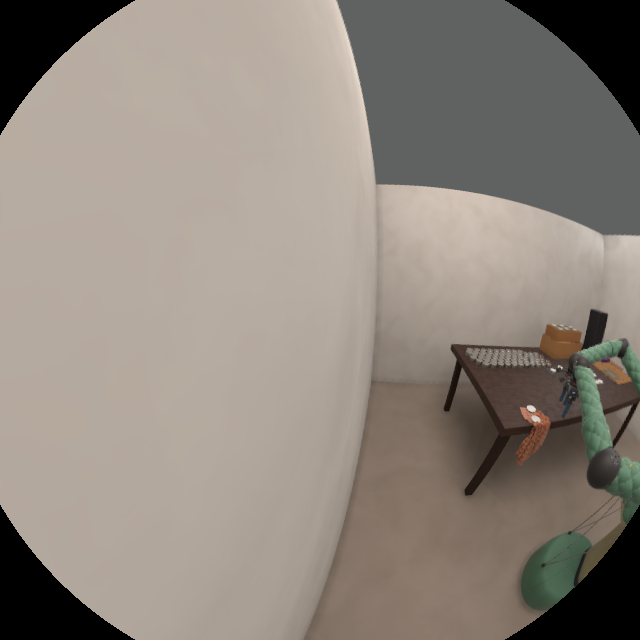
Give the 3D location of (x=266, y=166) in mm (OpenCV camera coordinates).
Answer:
(-21, -59, 70)

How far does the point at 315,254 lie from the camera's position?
0.14 meters

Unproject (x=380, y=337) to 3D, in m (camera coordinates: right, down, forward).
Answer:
(0.710, 0.205, 2.542)

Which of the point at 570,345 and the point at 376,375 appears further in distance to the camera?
the point at 376,375

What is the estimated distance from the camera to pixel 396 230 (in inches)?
85.53

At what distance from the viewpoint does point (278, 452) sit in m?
0.10

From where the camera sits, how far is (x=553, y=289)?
1.71 metres

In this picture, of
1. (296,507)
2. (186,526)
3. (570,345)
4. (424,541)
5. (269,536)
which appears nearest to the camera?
(186,526)

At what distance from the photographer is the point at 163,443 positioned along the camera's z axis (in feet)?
0.12

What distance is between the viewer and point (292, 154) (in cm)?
8.9

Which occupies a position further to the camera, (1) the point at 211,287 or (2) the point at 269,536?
(2) the point at 269,536

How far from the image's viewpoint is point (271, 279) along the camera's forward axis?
85 millimetres

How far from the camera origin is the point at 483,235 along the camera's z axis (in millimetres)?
1889

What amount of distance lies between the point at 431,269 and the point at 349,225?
2.28m

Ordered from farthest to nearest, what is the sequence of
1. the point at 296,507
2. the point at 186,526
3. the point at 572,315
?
1. the point at 572,315
2. the point at 296,507
3. the point at 186,526

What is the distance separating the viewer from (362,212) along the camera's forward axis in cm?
45.4

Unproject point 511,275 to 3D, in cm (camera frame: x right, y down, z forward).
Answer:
(223.9, -52.0, 188.9)

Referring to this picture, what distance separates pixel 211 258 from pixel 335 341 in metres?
0.18

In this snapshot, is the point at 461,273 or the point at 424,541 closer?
the point at 424,541

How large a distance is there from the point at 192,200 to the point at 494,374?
1.86 meters

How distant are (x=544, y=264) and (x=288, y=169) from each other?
3.27 meters

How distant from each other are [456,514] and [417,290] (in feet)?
7.07

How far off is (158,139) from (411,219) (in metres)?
2.53
